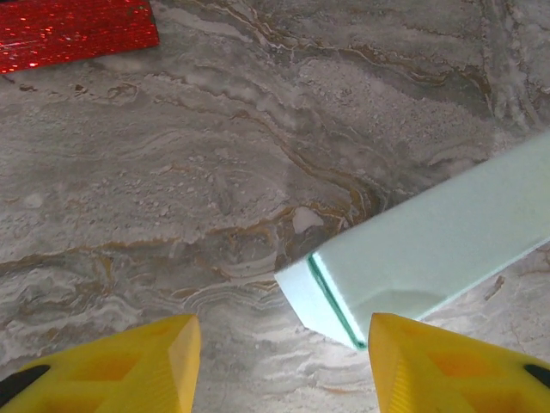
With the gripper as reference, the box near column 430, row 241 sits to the right.
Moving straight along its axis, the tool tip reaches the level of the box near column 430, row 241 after 4.7 centimetres.
